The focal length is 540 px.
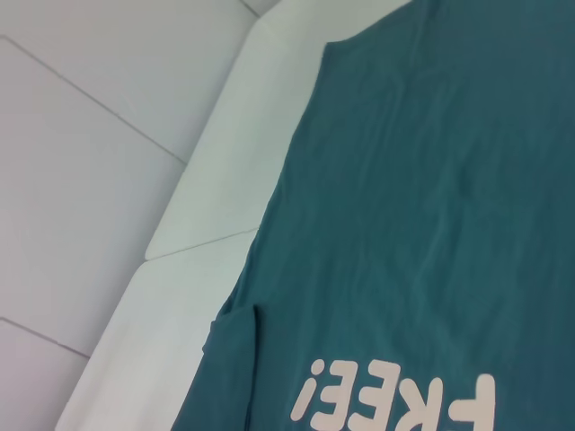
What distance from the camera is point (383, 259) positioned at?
450mm

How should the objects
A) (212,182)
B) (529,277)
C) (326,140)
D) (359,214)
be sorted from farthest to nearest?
(212,182) → (326,140) → (359,214) → (529,277)

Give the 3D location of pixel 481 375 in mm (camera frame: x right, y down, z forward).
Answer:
(113, 95, 328)

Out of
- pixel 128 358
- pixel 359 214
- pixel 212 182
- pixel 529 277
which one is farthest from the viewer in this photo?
pixel 212 182

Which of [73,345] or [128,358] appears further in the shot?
[73,345]

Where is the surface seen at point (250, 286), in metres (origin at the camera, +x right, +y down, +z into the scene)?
(-0.046, 0.075, 0.588)

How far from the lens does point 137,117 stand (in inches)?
38.44

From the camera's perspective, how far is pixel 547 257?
1.107 ft

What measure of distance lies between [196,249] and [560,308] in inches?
20.90

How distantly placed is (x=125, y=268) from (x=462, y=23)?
64.9 cm

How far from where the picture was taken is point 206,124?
106.0 centimetres

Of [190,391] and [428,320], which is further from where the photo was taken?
[190,391]

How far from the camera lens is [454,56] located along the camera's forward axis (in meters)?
0.530

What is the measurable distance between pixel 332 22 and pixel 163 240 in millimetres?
429

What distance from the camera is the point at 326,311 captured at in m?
0.469

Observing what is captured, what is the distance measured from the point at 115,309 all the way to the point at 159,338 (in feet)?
0.692

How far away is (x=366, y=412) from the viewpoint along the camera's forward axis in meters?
0.379

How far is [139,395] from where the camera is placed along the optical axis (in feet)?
2.125

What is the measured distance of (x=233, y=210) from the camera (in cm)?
73.6

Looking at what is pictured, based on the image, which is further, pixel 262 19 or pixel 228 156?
pixel 262 19

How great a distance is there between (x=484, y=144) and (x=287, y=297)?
0.740 feet

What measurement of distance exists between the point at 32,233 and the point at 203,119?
14.89 inches

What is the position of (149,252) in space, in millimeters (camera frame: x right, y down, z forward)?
(-234, 57, 892)
